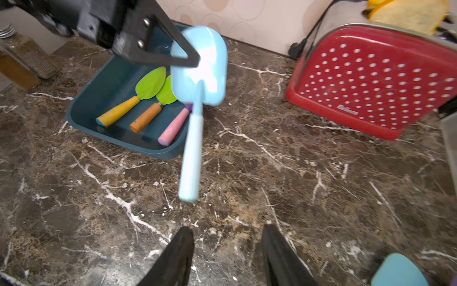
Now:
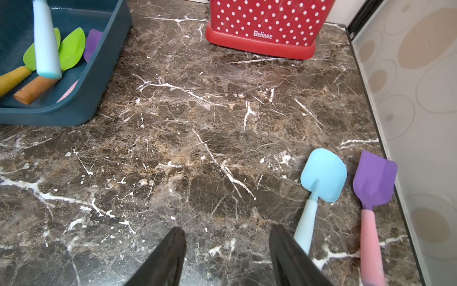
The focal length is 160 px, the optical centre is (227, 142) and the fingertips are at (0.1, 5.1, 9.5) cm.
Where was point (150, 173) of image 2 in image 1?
[220, 223]
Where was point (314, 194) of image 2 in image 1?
out of view
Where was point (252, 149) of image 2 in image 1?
[319, 227]
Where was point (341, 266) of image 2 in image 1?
out of view
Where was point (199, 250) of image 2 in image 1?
out of view
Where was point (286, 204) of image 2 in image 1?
out of view
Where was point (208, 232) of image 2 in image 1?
out of view
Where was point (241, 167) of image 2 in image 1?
[306, 245]
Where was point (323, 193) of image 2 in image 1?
out of view
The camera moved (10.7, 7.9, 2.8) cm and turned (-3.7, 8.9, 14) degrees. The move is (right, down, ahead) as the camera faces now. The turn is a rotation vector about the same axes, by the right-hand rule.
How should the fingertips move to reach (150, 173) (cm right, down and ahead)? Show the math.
Match in image 1: (220, 223)
Lens distortion: small
With the camera's turn undone = (220, 223) rotated by (3.7, -8.9, -14) degrees = (214, 213)
Disparity in x = 214 - 150 = 64 px
Pixels from centre = 214 - 227 = -13 px
Depth = (focal length × move right - pixels from centre × move ahead) / disparity = (160 × 10.7 - (-13) × 2.8) / 64 = (1712 - (-36.4)) / 64 = 1748.4 / 64 = 27.3 cm
Right of the camera ≈ -13.1 cm
Down from the camera ≈ 5.0 cm
From the fingertips = (right, down, depth) - fingertips = (-13.1, 5.0, 27.3) - (0.1, 5.1, 9.5) = (-13.2, -0.1, 17.8) cm
Is that point where the fingertips would close? no
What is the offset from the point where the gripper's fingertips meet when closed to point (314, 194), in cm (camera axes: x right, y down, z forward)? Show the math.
Match in image 1: out of view, so can't triangulate
Depth ≈ 27.6 cm
Right of the camera ≈ 14.9 cm
Down from the camera ≈ 8.5 cm
From the fingertips = (right, down, depth) - fingertips = (14.9, 8.5, 27.6) - (0.1, 5.1, 9.5) = (14.8, 3.4, 18.1) cm
Is that point where the fingertips would close? no
